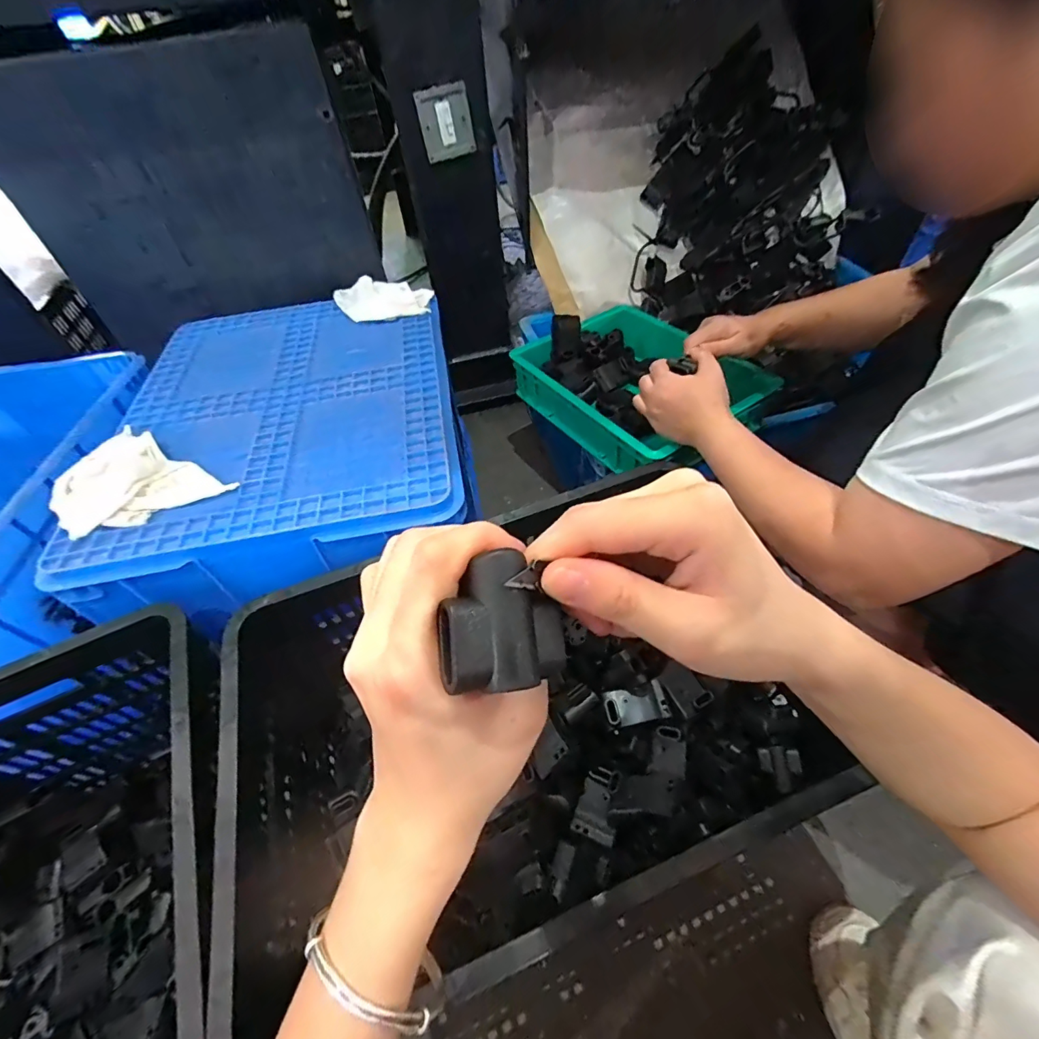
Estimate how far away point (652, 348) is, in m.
0.729
